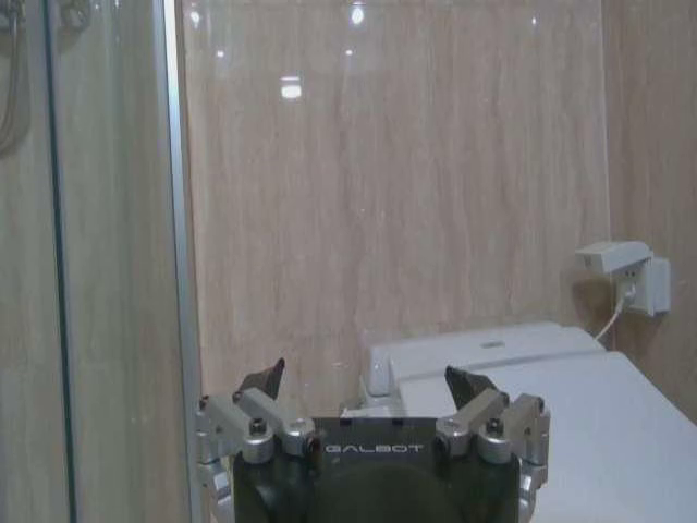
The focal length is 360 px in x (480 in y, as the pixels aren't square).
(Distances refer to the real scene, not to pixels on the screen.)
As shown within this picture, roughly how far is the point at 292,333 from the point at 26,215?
0.621m

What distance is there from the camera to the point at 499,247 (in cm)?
91.6

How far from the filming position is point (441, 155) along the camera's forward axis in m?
0.897

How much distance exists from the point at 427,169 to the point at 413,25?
0.265 meters

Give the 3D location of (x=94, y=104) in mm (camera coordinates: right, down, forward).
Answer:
(-547, -260, 757)

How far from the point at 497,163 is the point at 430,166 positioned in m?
0.180

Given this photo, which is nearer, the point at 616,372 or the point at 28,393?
the point at 616,372

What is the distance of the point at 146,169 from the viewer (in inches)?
29.36

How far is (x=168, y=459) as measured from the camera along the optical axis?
0.739 metres

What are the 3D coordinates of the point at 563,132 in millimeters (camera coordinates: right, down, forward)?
(569, -266, 933)

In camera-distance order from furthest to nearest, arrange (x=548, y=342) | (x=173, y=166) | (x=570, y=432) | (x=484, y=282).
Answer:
(x=484, y=282) → (x=173, y=166) → (x=548, y=342) → (x=570, y=432)

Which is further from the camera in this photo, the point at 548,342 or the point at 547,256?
the point at 547,256

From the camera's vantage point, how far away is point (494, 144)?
0.913m

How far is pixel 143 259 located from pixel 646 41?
1199 millimetres

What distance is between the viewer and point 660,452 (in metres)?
0.441

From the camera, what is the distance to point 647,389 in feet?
1.736

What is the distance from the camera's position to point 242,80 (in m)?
0.833

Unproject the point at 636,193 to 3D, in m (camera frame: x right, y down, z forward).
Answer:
(0.713, -0.134, 0.868)

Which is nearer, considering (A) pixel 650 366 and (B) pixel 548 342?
(B) pixel 548 342

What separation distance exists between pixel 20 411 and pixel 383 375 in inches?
31.25

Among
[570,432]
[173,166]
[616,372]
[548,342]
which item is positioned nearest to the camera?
[570,432]

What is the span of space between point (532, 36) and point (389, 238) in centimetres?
54.6

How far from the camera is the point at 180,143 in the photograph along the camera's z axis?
78.3 cm
